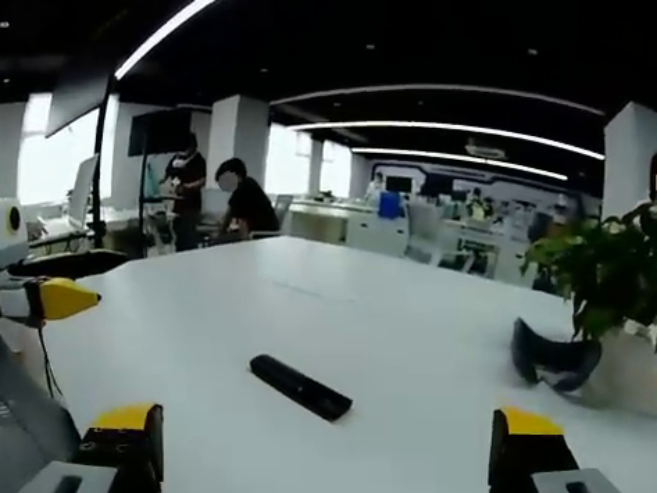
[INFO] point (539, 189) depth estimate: 4.155 m
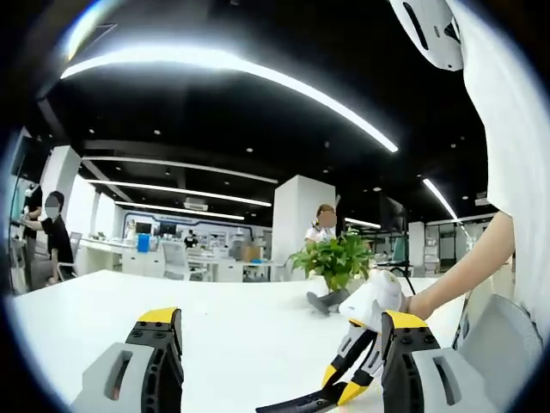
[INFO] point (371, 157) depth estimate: 2.583 m
